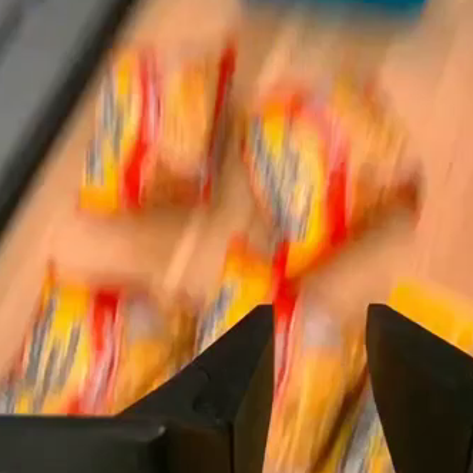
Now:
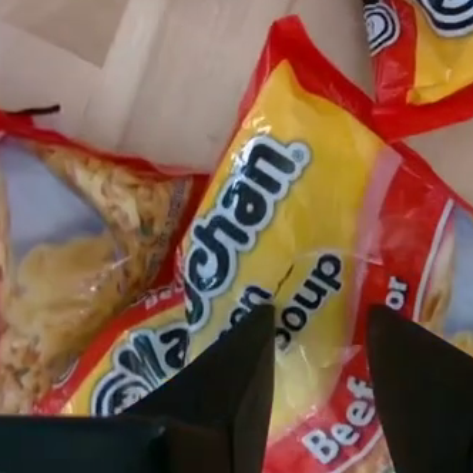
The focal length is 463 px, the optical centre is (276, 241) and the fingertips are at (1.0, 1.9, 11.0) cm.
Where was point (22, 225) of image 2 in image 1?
[134, 319]
